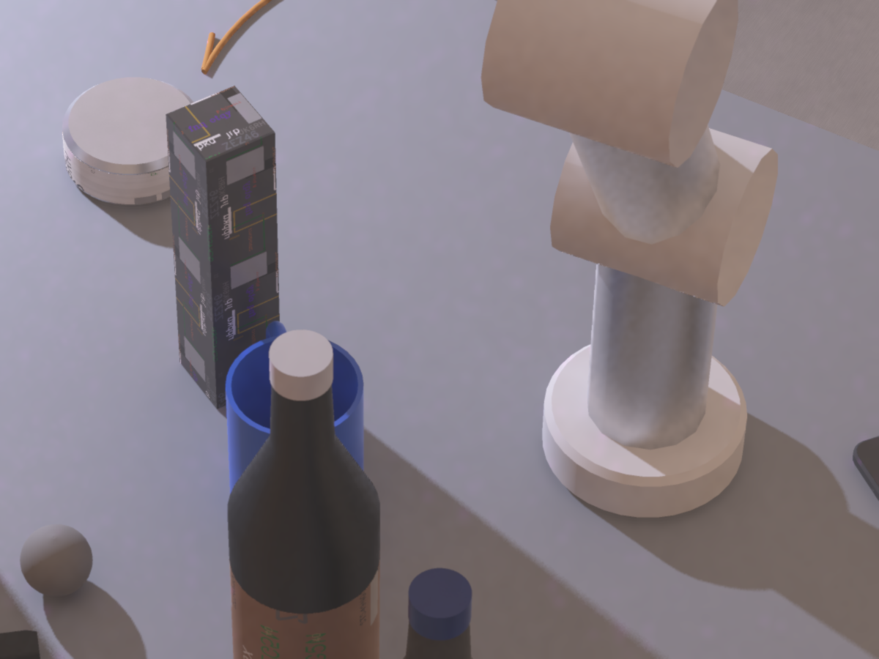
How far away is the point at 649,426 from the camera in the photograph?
6.376 feet

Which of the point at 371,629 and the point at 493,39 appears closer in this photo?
the point at 493,39

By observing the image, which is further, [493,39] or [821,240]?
[821,240]

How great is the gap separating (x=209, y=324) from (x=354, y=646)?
275 mm

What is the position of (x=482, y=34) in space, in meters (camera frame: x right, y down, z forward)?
(0.028, -0.190, 2.240)

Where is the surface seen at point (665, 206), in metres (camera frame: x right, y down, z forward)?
(0.115, -0.063, 1.770)

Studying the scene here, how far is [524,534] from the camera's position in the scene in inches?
77.16

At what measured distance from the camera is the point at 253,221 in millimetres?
1925

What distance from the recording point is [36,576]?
6.234 ft

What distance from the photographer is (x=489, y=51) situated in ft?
5.342

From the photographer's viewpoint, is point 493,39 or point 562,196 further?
point 562,196

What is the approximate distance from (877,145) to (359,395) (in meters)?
1.342

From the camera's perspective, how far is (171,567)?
76.35 inches

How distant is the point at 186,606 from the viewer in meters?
1.921

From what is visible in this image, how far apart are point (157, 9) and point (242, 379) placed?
1.324ft

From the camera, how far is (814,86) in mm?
3205

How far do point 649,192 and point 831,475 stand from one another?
1.020ft
